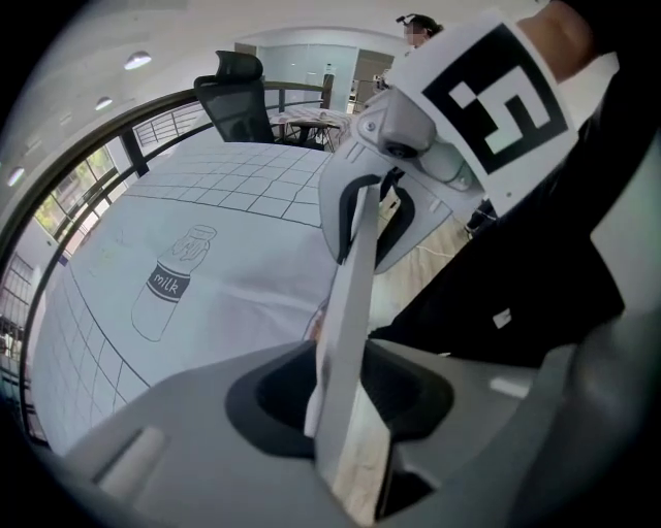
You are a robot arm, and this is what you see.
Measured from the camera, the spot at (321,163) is thirty-nine centimetres away.
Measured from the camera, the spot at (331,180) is eleven centimetres away.
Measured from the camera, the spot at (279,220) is twenty-five centimetres away.
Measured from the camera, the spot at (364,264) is twelve centimetres away.
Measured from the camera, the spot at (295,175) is thirty-three centimetres away.
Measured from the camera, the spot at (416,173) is eight centimetres away.
